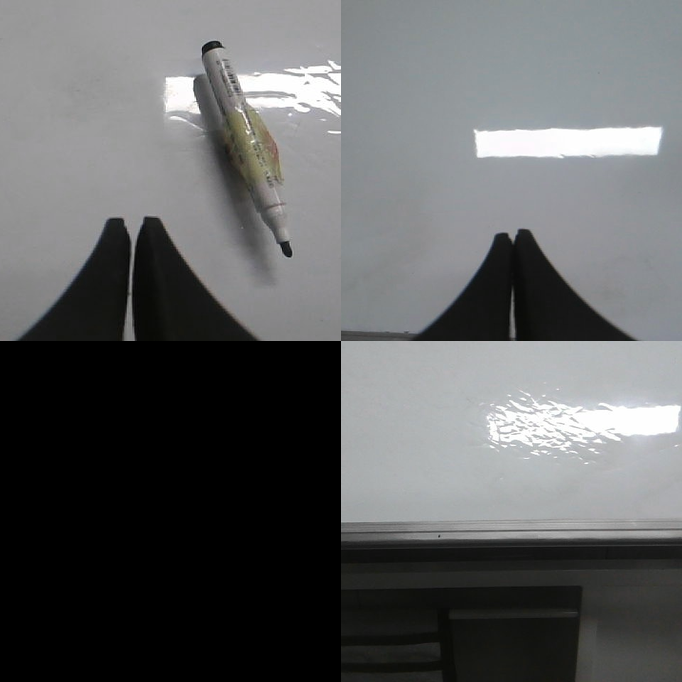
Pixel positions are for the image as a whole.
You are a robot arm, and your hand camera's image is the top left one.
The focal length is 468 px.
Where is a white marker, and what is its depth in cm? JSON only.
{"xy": [247, 148], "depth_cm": 26.2}
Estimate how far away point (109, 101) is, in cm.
30.2
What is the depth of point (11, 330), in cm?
24.6
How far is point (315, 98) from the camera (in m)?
0.304
